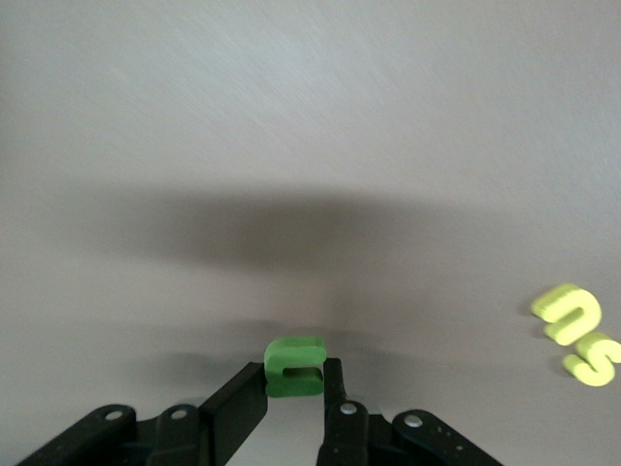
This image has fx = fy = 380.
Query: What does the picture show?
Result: A black two-fingered gripper holds a green letter-like piece over a plain greyish surface, with two yellow S-shaped pieces off to the right.
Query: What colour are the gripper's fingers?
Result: The gripper's fingers are black.
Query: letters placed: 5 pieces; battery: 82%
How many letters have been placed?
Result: 5 pieces
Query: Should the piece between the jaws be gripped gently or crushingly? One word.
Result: Gently
Query: Which of the spot at pixel x=384, y=362 and the dark green letter @ x=295, y=365 is at the front, depth-wise?
Result: dark green letter @ x=295, y=365
